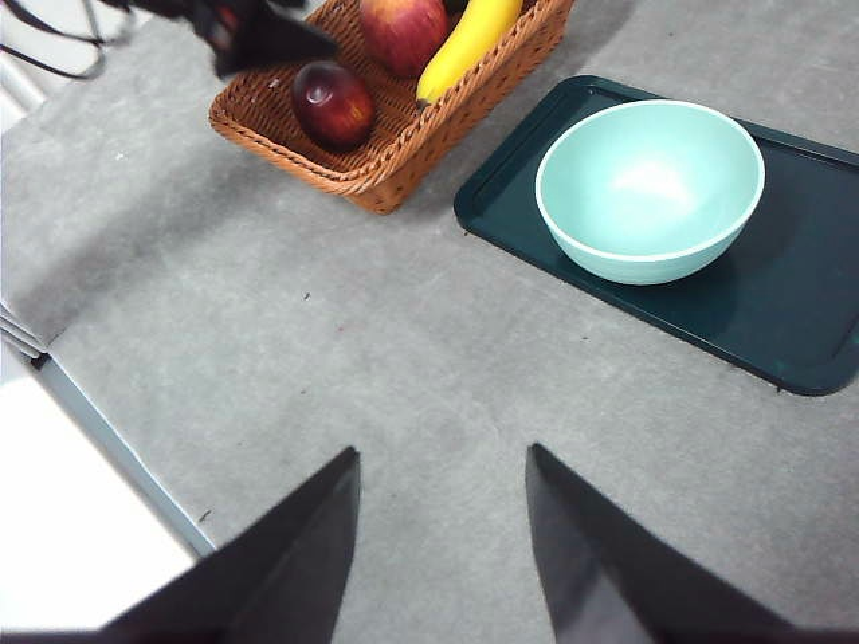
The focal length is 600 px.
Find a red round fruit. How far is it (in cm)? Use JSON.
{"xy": [332, 101], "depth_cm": 45.4}
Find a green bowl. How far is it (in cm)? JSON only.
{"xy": [648, 187], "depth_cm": 39.3}
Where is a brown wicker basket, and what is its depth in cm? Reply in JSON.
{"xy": [377, 175], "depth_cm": 39.1}
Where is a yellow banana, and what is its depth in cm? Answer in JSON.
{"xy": [454, 54], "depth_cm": 45.1}
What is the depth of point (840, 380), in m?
0.305
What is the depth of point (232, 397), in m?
0.401
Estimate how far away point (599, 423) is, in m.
0.330
